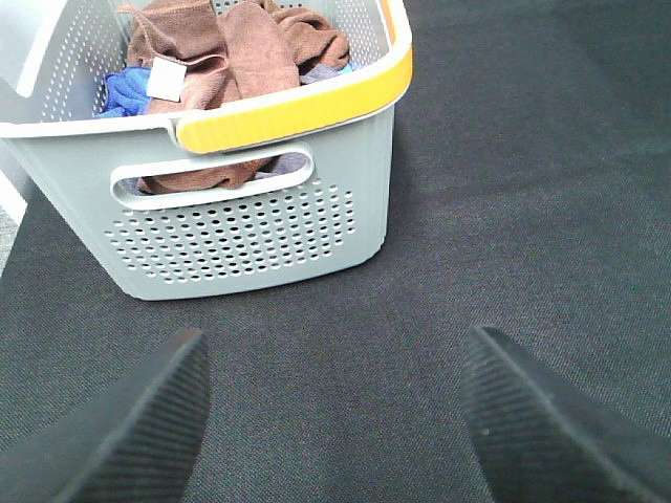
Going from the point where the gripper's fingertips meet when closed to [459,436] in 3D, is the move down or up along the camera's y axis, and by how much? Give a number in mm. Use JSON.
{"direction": "down", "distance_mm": 105}

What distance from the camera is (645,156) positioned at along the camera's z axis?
1.621 ft

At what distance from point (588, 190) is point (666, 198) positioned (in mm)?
63

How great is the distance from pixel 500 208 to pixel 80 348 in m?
0.37

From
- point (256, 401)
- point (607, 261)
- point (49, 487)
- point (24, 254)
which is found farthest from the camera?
point (24, 254)

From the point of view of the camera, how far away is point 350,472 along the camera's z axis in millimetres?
334

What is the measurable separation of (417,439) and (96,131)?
272 mm

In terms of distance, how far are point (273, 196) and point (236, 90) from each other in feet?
0.53

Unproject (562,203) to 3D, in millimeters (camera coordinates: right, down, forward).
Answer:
(204, -22, 464)

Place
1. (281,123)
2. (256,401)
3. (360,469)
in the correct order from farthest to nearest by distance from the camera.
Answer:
1. (256,401)
2. (360,469)
3. (281,123)

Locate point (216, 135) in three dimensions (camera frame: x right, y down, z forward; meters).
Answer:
(-0.065, -0.051, 0.286)

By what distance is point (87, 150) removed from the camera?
0.955 feet

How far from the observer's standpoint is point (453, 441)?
342mm

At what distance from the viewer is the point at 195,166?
0.30 m

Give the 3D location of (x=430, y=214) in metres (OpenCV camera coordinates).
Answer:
(0.088, -0.013, 0.468)

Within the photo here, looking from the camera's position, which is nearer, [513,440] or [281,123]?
[513,440]

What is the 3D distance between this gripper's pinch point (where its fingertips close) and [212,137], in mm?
197

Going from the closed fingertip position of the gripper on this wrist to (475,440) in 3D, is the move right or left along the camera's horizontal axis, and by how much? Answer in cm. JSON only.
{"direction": "right", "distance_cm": 3.1}

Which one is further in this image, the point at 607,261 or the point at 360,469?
the point at 607,261

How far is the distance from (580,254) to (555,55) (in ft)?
0.97

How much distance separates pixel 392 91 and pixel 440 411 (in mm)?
215

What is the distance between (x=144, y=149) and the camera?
0.29 metres

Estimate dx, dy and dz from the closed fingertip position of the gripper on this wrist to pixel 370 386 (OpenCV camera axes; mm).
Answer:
(26, 80, 248)

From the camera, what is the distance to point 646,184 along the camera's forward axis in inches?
18.58

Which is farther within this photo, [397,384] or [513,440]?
[397,384]

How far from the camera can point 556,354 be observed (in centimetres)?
37.5

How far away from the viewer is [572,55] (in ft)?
2.00
